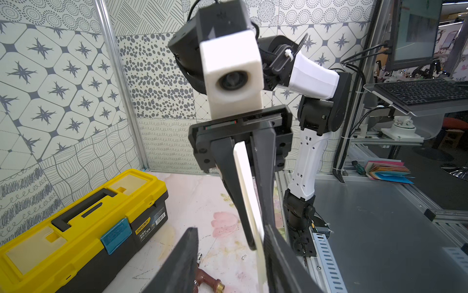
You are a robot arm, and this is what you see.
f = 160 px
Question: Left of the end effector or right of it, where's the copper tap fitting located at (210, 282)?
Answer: Pretty sure it's left.

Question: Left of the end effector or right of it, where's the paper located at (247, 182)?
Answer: Pretty sure it's right.

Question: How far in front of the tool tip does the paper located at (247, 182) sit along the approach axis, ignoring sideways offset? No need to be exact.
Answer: The paper located at (247, 182) is 0.03 m ahead.

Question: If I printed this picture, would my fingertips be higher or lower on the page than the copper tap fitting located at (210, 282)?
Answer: In the picture, the fingertips appear higher than the copper tap fitting located at (210, 282).

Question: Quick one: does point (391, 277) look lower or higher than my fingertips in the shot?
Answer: In the shot, point (391, 277) appears lower than the fingertips.

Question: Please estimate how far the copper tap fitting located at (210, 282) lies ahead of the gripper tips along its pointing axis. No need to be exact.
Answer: That'd be 0.16 m.

